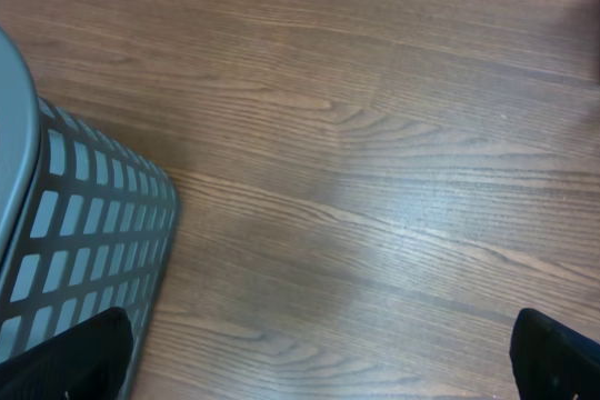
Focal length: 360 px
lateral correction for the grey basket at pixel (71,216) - Left
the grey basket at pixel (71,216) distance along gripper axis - 12.5 centimetres
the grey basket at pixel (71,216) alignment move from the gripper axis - 15.2 centimetres to the left; 3.4 centimetres down
